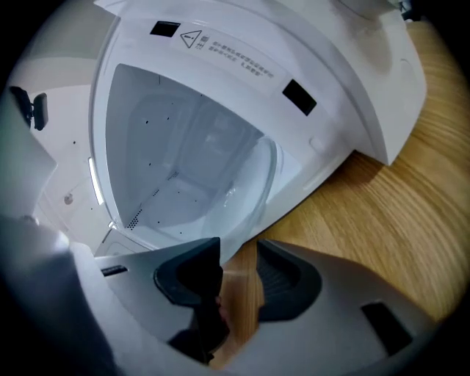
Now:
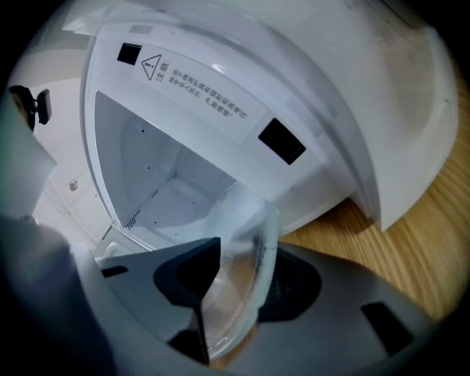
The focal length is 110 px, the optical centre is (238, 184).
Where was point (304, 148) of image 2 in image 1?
[315, 103]
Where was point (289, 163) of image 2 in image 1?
[306, 114]
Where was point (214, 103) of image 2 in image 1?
[248, 66]
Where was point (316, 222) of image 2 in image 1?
[329, 183]
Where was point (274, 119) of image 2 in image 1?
[292, 80]
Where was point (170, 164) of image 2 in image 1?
[170, 162]
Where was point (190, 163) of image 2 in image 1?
[190, 160]
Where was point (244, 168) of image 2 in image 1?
[271, 120]
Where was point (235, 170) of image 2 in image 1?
[263, 121]
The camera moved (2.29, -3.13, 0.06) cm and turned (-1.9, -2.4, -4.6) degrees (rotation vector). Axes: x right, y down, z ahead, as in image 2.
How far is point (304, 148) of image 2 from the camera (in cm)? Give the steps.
Match in image 1: (315, 103)
Lens distortion: too large to triangulate
Depth ≈ 4.7 cm
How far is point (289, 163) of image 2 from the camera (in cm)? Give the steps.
Match in image 1: (306, 114)
Lens distortion: too large to triangulate
Depth ≈ 5.3 cm
